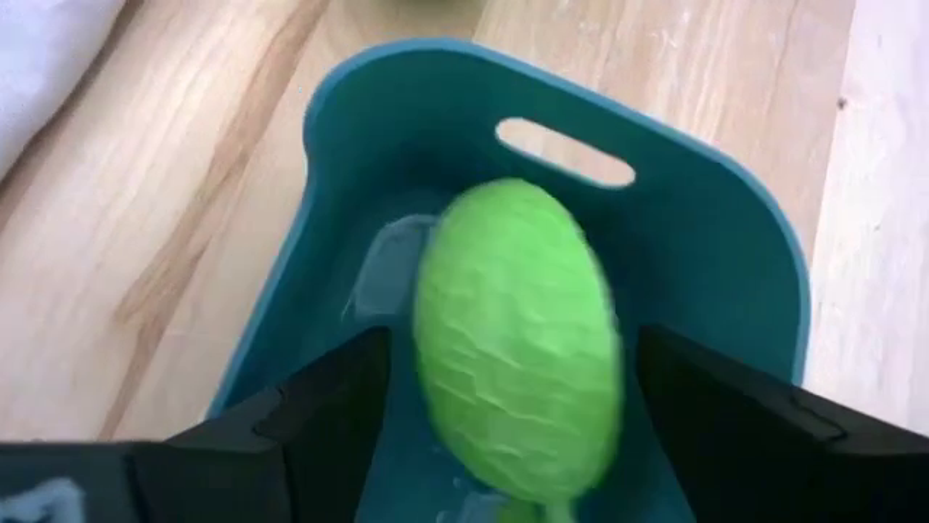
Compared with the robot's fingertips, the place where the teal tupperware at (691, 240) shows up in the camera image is higher.
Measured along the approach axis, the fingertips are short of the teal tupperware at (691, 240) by 0.8cm.
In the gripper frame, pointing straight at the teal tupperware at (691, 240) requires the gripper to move up.
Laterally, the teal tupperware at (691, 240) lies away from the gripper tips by 4.2cm to the right.
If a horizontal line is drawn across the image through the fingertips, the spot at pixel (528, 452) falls below it.
